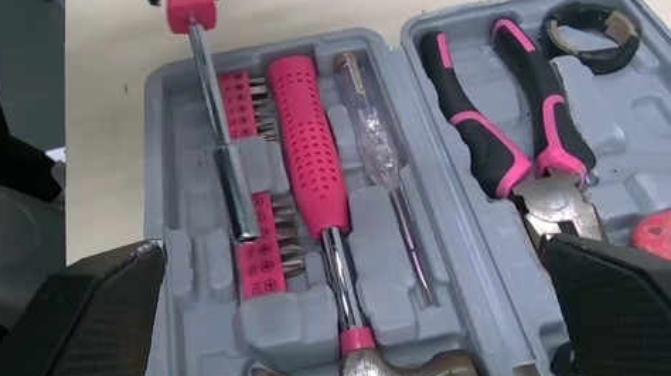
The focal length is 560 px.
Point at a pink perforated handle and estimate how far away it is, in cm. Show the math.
Location: (312, 154)
Edge pixels: (285, 151), (334, 140)
Span in pixels = sqrt((334 - 285)**2 + (151 - 140)**2) = 50 px
Actual span ~ 2.1 cm
Depth = focal length * actual span / span in pixels = 560 * 2.1 / 50 = 23.5 cm
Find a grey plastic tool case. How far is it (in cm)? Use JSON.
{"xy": [667, 133], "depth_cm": 23.4}
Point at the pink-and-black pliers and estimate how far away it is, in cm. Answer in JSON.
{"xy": [554, 207], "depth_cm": 21.3}
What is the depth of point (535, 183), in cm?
22.0
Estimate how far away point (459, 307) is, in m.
0.195
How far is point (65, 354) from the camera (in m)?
0.061
